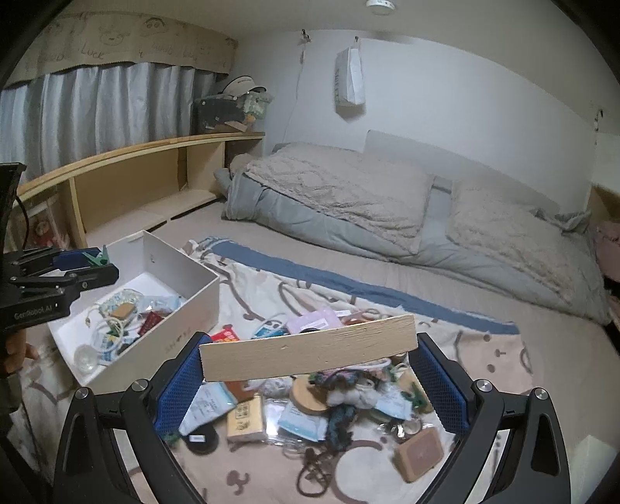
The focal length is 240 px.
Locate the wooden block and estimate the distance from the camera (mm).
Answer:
[310, 351], 97 mm

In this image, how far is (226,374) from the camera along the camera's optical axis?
0.09 m

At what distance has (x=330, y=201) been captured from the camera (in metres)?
0.80

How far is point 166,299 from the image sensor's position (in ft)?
1.44

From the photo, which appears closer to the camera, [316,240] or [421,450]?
[421,450]

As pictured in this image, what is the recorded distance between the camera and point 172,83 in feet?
2.41

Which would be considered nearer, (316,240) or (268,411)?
(268,411)

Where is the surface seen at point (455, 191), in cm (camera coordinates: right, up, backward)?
(61.4, 32.3, -85.6)

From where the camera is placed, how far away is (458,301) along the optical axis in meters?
0.60

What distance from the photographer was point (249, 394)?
29.2 centimetres

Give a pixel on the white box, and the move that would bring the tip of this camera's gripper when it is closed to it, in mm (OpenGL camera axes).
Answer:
(186, 268), offset (-250, 34, -301)

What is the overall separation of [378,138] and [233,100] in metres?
0.71

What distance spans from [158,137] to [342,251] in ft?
3.27

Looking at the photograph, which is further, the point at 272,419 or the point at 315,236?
the point at 315,236

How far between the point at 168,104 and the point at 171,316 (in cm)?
108.3

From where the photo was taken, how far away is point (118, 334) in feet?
1.06

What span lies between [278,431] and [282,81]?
1398 mm

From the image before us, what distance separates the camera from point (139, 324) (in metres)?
0.38

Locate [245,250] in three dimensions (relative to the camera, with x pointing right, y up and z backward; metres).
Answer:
(-0.188, 0.047, -0.663)
